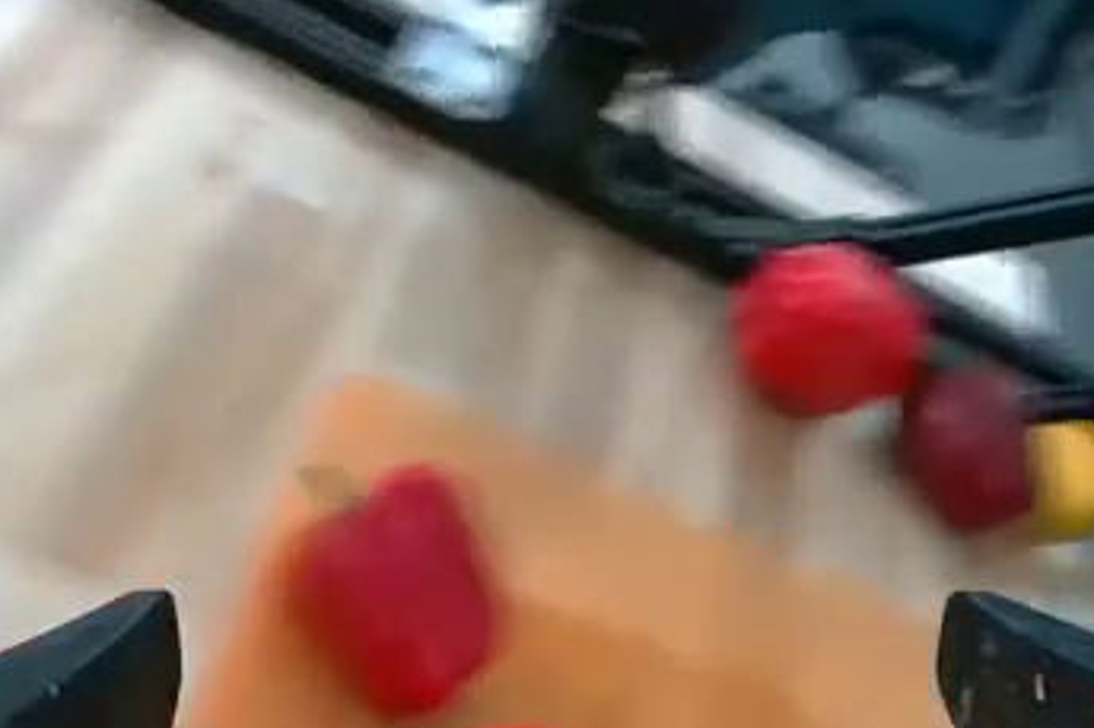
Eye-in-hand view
[request] In a list sorted by decreasing x-coordinate, would an object exactly at the image centre come before or after the maroon apple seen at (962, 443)?
[reply] After
[request] Turning the photo upside down by flipping it top to bottom, on which side would the maroon apple appear, right or left?
[reply] Right
